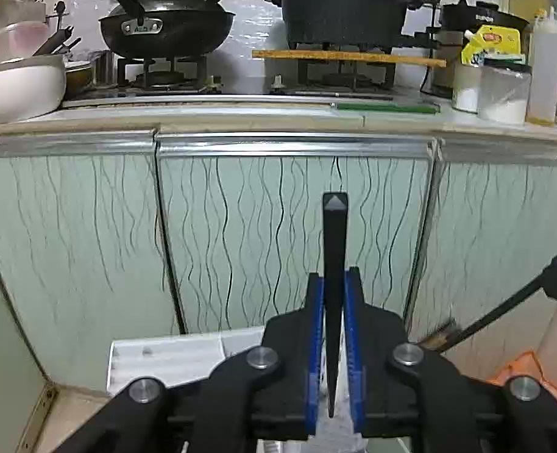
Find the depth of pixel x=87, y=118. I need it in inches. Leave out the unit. 21.4
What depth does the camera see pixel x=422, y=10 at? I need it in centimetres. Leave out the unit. 94.1
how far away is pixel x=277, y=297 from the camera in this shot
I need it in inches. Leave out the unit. 27.1
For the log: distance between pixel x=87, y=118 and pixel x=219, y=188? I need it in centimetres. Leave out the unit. 25.5
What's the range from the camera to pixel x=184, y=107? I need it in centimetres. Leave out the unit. 58.4
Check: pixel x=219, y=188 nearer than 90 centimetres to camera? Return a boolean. true
